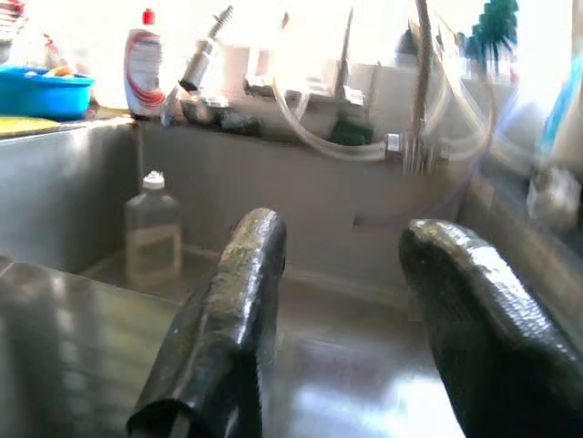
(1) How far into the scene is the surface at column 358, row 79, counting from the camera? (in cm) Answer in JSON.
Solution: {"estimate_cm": 47.9}
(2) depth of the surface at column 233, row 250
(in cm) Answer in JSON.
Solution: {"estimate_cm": 7.3}
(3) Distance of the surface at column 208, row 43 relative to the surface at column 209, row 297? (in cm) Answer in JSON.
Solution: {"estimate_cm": 33.8}
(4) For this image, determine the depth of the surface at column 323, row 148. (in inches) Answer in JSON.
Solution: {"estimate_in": 18.7}
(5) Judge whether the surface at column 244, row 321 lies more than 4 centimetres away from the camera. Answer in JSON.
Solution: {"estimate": true}
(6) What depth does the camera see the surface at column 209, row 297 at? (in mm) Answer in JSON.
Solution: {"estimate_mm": 61}
